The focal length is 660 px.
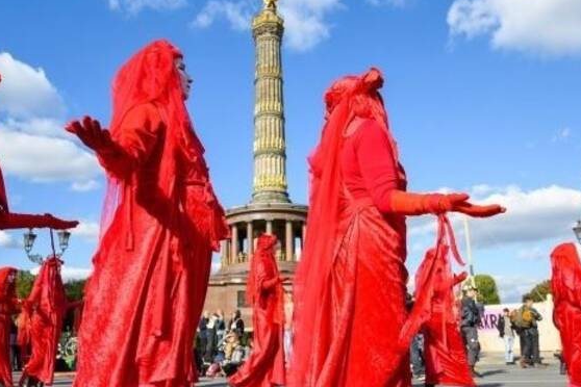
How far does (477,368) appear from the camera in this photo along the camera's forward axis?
1807 centimetres

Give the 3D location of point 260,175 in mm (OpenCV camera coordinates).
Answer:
(-2332, -1398, 51519)

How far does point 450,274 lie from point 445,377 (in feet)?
15.5

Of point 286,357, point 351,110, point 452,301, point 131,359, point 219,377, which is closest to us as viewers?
point 131,359

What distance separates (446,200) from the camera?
2816mm

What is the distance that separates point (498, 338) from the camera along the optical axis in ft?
98.6

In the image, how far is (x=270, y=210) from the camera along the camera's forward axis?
49.7 m

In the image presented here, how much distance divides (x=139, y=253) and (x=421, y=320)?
134 cm

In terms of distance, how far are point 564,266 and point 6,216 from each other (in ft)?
24.2

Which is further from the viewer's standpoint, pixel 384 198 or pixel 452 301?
pixel 452 301

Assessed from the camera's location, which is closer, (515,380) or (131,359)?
(131,359)

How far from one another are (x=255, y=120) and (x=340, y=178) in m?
49.7

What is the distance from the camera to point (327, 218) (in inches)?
136

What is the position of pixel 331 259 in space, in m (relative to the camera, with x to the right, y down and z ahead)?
(0.21, 0.34, 3.38)

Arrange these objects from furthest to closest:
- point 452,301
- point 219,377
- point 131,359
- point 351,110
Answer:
point 219,377 > point 452,301 > point 351,110 > point 131,359

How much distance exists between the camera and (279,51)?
5461cm

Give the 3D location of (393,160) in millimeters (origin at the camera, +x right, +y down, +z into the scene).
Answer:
(494, -157, 3255)

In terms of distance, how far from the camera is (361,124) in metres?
3.45

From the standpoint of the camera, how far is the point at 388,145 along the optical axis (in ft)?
10.9

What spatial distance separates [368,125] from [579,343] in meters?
6.39

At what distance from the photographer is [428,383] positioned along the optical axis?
7.97m

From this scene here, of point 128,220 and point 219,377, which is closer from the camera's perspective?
point 128,220

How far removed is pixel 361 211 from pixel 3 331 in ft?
33.5
